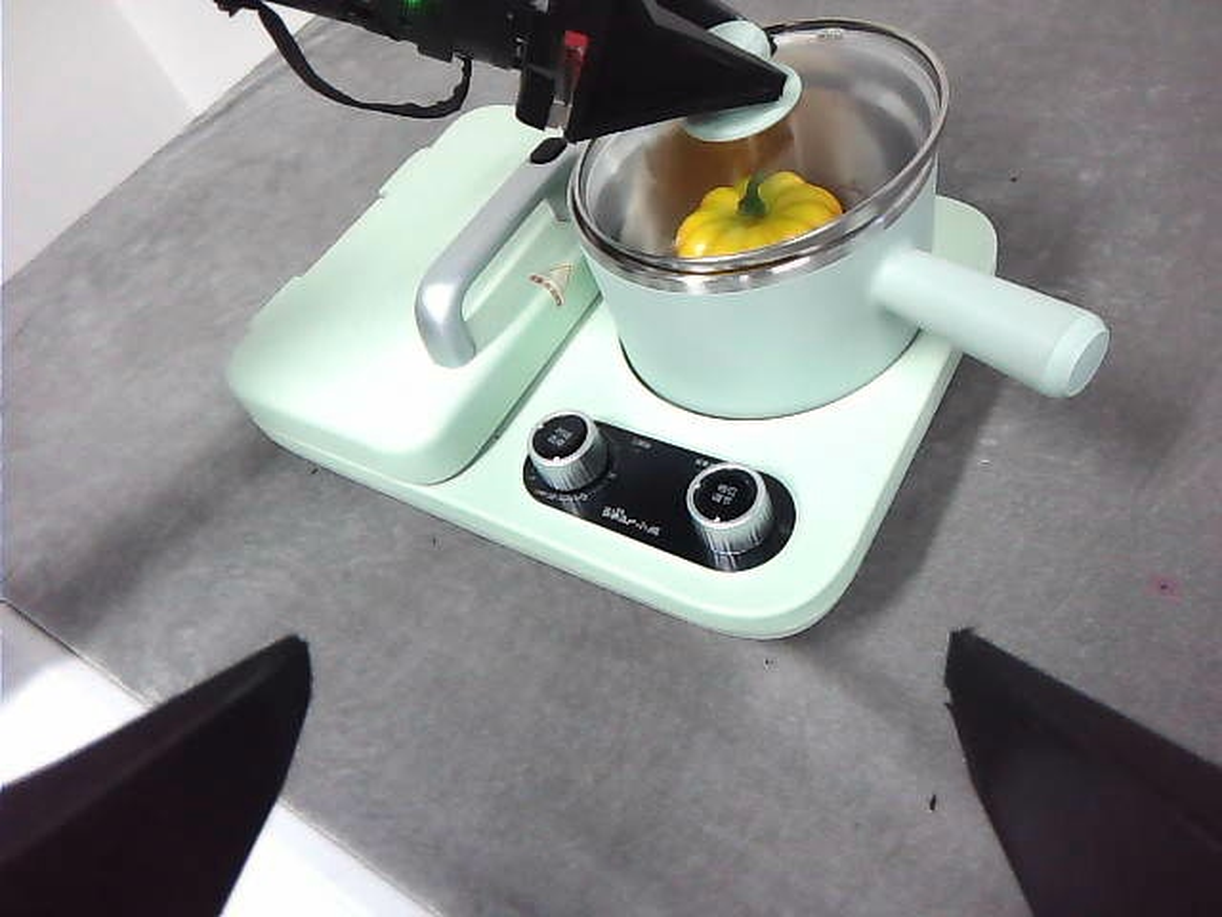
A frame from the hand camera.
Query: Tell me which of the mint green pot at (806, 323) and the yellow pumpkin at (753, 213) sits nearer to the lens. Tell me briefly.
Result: The mint green pot is nearer.
